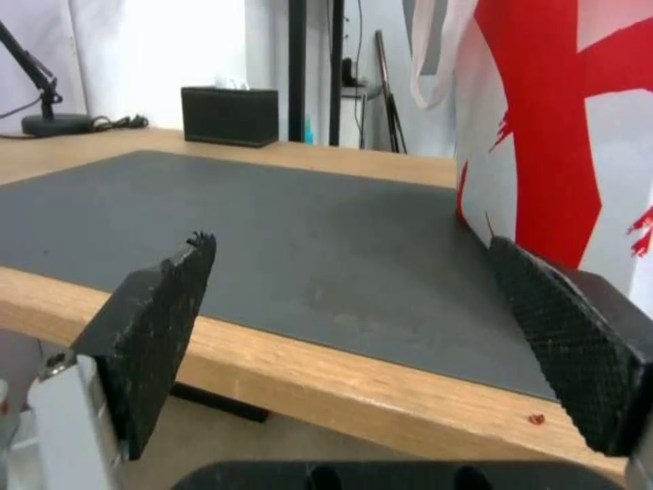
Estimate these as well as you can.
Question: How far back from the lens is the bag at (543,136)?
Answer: 0.221 metres

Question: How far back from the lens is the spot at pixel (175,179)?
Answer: 0.541 metres

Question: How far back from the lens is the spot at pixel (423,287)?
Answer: 0.315 metres

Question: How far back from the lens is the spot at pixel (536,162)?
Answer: 0.230 metres

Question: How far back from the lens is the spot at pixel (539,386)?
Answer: 0.226 metres

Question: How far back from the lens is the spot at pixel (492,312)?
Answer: 0.289 metres

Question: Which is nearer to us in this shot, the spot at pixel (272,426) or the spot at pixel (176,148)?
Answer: the spot at pixel (176,148)

